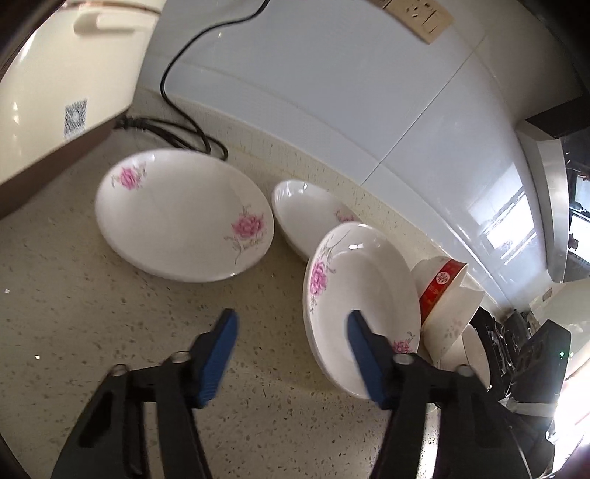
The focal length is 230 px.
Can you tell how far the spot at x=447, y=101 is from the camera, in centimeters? 23.6 cm
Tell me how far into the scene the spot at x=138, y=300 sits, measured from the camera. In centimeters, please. 11.8 cm
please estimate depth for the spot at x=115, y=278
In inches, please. 4.6 in
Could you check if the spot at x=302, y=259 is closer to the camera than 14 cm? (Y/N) N
